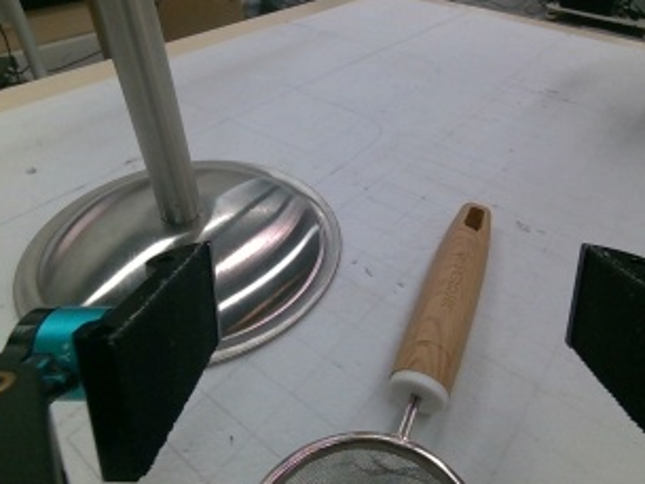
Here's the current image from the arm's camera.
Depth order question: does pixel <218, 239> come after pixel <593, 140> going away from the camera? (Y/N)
N.
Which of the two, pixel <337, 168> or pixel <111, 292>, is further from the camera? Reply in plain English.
Ranking pixel <337, 168> and pixel <111, 292> by depth, the farther comes out as pixel <337, 168>.
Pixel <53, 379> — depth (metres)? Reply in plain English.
Pixel <53, 379> appears at a camera distance of 0.073 m.
